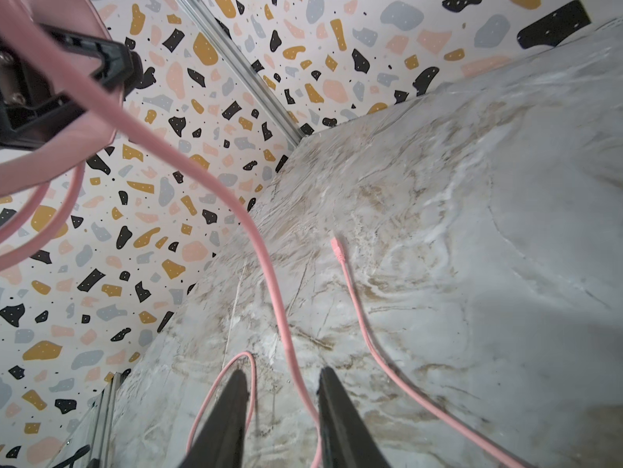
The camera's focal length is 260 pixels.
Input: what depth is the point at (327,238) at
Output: roughly 36.2 centimeters
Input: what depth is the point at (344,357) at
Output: roughly 23.6 centimeters
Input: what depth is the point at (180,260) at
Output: roughly 63.0 centimeters
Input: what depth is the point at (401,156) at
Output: roughly 36.5 centimeters
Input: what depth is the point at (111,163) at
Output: roughly 53.5 centimeters
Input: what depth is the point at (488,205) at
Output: roughly 24.1 centimeters
